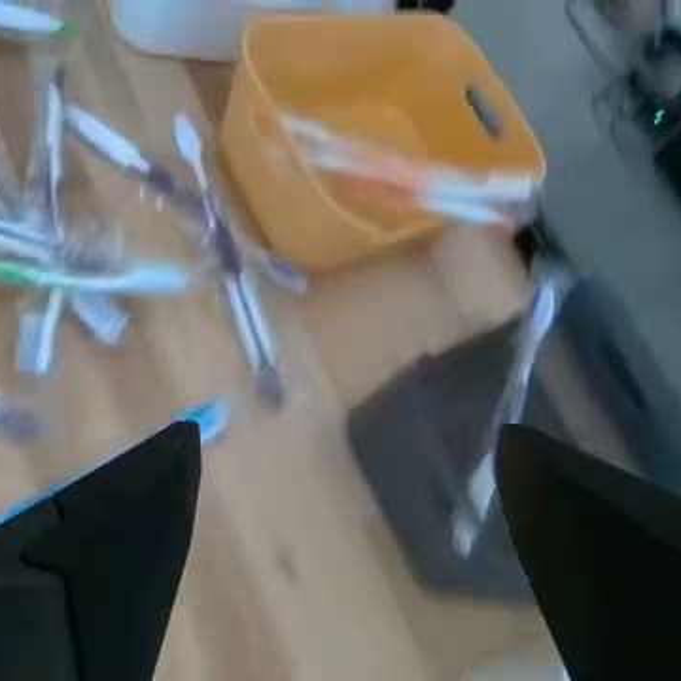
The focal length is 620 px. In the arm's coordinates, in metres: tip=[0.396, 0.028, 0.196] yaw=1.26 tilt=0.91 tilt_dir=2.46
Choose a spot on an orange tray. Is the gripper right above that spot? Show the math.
Orange tray: pixel (415, 95)
Spot straight below the gripper: (119, 568)
Error right in the image ≈ 0.172 m
Error up in the image ≈ 0.349 m
Image right, in the arm's axes = (cos(yaw), sin(yaw)) = (cos(1.26), sin(1.26)) = (0.306, 0.952)
Image up, in the arm's axes = (-sin(yaw), cos(yaw)) = (-0.952, 0.306)
Move = error right × image right + error up × image up = 0.172 × (0.306, 0.952) + 0.349 × (-0.952, 0.306) = (-0.280, 0.271) m
New position = tip + move = (0.396, 0.028) + (-0.280, 0.271) = (0.116, 0.299) m
Distance to move = √((-0.280)² + 0.271²) = 0.390 m
Lined up (within 0.02 m)? 0.390 ≥ 0.02, so no
